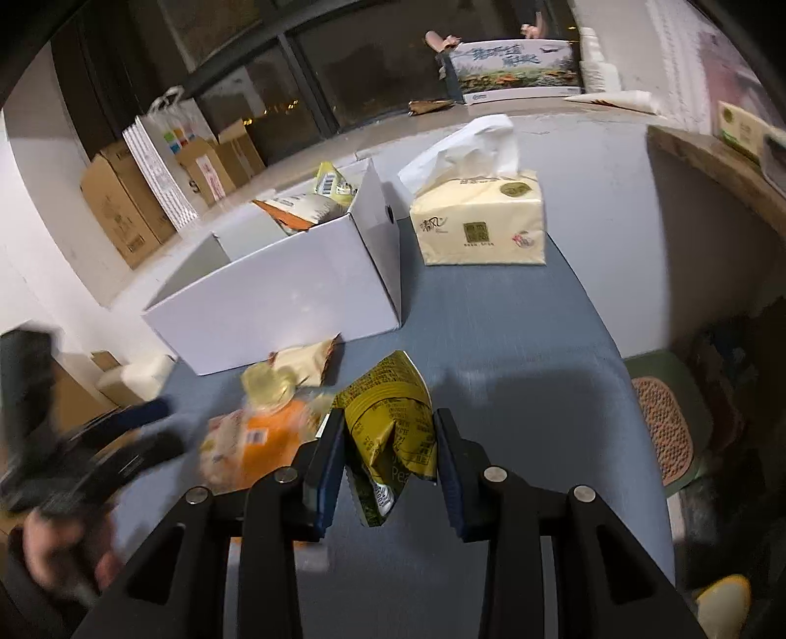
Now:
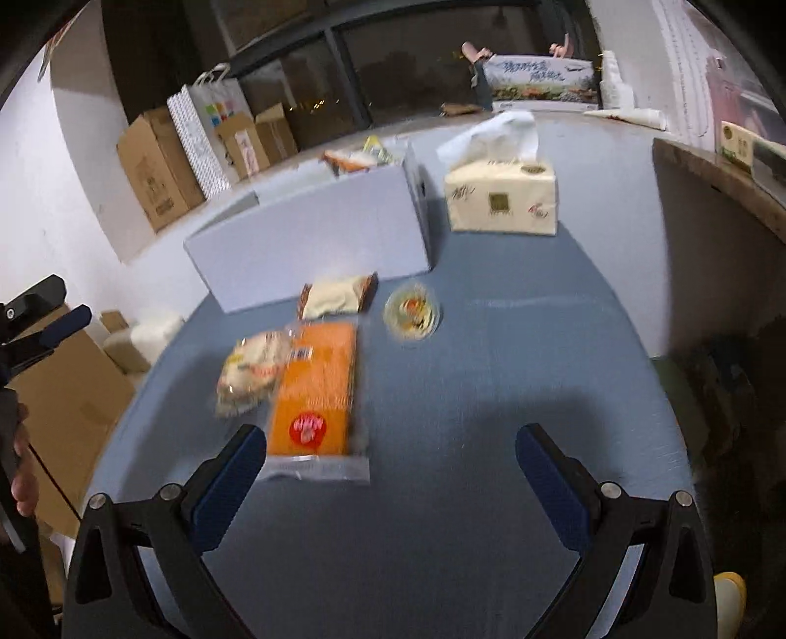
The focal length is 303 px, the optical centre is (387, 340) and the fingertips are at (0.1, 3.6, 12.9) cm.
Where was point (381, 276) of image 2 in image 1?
[346, 337]
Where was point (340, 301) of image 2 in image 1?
[301, 377]
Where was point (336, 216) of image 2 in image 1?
[288, 279]
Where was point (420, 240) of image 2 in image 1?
[384, 296]
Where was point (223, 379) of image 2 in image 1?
[201, 468]
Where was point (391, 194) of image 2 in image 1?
[343, 251]
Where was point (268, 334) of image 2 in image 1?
[237, 418]
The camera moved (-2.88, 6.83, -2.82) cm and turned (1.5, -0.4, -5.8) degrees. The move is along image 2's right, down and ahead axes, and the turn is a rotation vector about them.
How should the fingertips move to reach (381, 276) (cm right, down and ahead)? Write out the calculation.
Match in image 1: (346, 337)
Lens distortion: small
Without the rotation = (346, 337) rotated by (-1.5, 0.4, 5.8) degrees = (348, 341)
Disparity in y = 341 - 276 = 65 px
Pixels from centre = 341 - 340 = 1 px
Depth = (focal length * move down - pixels from centre * move ahead) / disparity = (303 * 6.83 - 1 * (-2.82)) / 65 = (2069.49 - (-2.82)) / 65 = 2072.31 / 65 = 31.9 cm
Right of the camera = (x - centre x) * depth / focal length = (381 - 387) * 31.9 / 303 = -0.6 cm
Down from the camera = (y - centre y) * depth / focal length = (276 - 340) * 31.9 / 303 = -6.7 cm
From the fingertips = (right, down, depth) - fingertips = (-0.6, -6.7, 31.9) - (0.1, 3.6, 12.9) = (-0.7, -10.3, 19.0) cm
Would the fingertips close on that exact spot? no
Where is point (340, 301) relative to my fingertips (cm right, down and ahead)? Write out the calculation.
Match in image 1: (301, 377)
Lens distortion: small
Without the rotation = (301, 377) rotated by (-1.5, 0.4, 5.8) degrees = (299, 376)
Disparity in y = 376 - 301 = 75 px
Pixels from centre = 376 - 340 = 36 px
Depth = (focal length * move down - pixels from centre * move ahead) / disparity = (303 * 6.83 - 36 * (-2.82)) / 75 = (2069.49 - (-101.52)) / 75 = 2171.01 / 75 = 28.9 cm
Right of the camera = (x - centre x) * depth / focal length = (340 - 387) * 28.9 / 303 = -4.5 cm
Down from the camera = (y - centre y) * depth / focal length = (301 - 340) * 28.9 / 303 = -3.7 cm
From the fingertips = (right, down, depth) - fingertips = (-4.5, -3.7, 28.9) - (0.1, 3.6, 12.9) = (-4.6, -7.3, 16.0) cm
Would the fingertips close on that exact spot? no
